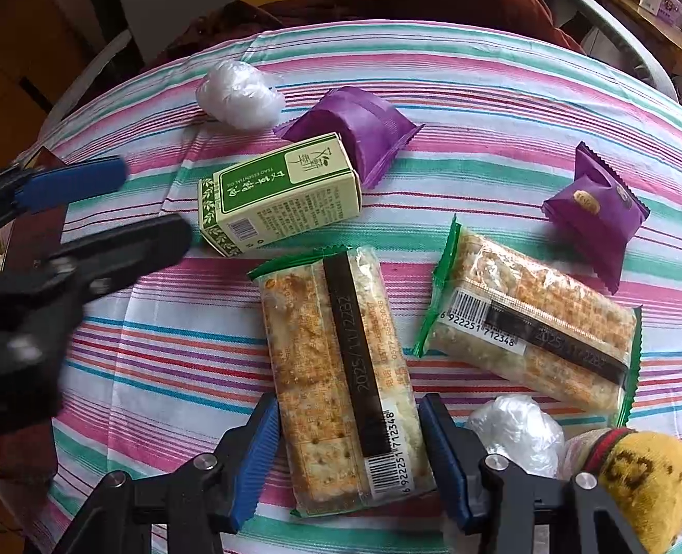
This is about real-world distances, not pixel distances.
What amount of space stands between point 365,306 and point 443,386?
49 mm

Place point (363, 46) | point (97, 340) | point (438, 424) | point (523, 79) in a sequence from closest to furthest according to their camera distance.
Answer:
1. point (438, 424)
2. point (97, 340)
3. point (523, 79)
4. point (363, 46)

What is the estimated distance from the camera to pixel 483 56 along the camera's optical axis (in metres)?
0.205

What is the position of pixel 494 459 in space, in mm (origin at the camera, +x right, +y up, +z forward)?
(42, -48, 69)

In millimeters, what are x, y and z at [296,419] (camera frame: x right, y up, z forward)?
(-17, -54, 113)

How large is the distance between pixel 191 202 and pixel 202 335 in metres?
0.089

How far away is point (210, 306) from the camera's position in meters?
0.157

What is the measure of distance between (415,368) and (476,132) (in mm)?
148

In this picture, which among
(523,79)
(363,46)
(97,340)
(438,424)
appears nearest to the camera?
(438,424)

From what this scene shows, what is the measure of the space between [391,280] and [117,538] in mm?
142

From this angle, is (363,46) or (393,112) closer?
(393,112)

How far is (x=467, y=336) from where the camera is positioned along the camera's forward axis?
0.120 metres

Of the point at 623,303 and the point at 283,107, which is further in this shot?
the point at 283,107

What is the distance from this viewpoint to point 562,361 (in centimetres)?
10.5

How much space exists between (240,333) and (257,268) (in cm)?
3.3

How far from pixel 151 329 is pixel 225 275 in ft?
0.183

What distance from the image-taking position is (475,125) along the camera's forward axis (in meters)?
0.177

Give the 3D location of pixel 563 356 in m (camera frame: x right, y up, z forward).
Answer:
(0.092, -0.030, 0.106)

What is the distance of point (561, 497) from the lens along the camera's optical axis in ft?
0.178

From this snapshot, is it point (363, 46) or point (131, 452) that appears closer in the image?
point (131, 452)

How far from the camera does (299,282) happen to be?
0.134 metres

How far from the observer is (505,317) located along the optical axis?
0.116m

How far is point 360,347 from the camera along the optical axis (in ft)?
0.393
